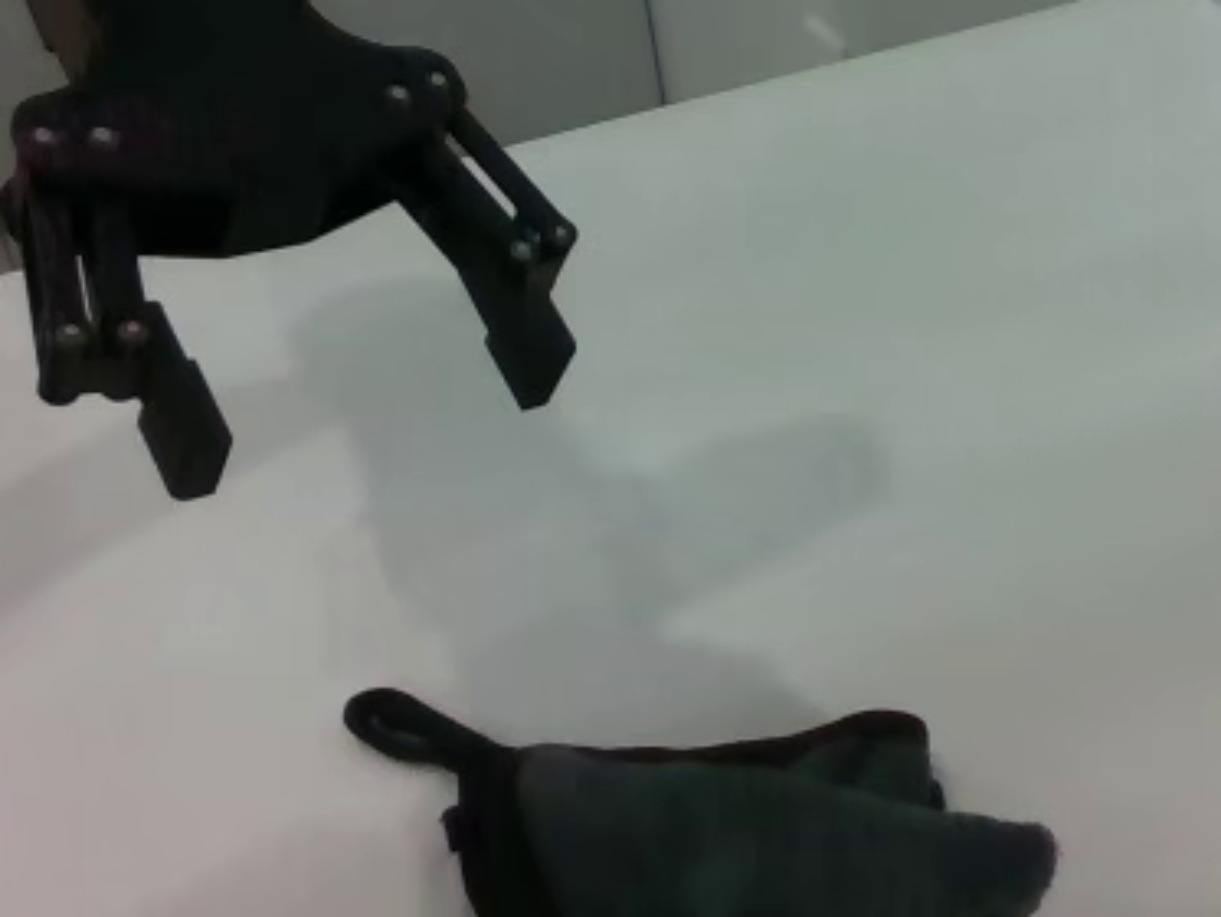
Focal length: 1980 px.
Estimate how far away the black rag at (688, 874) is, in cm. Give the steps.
Physical size ≈ 12.8 cm
Edges: (463, 864), (1045, 890)
Size in the image = √((1045 - 463)² + (890 - 864)²) = 583 px
Depth = focal length × physical size / size in the image = 1980 × 12.8 / 583 = 43.5 cm
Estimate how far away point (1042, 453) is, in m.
0.568
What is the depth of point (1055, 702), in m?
0.474
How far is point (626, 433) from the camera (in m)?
0.596
